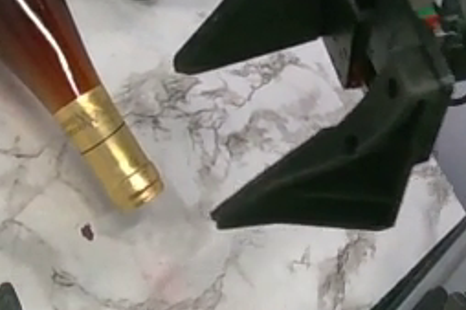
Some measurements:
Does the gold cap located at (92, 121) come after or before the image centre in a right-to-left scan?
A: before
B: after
B: after
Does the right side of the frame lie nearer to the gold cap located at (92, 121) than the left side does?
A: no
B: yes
A: no
